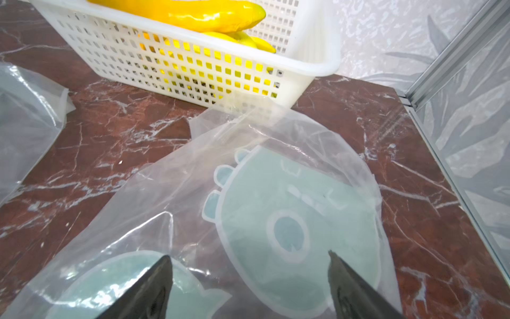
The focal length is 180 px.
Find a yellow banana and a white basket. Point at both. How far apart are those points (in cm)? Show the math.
Yellow banana: at (211, 16), depth ~ 21.8 cm
White basket: at (192, 67), depth ~ 20.2 cm
Difference across the image ~ 6.8 cm
Depth difference = 21.8 - 20.2 = 1.6 cm
Straight-line distance = sqrt(difference across the image**2 + depth difference**2) = sqrt(6.8**2 + 1.6**2) = 7.0 cm
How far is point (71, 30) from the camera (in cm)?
20.3
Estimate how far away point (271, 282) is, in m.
0.153
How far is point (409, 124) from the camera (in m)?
0.320
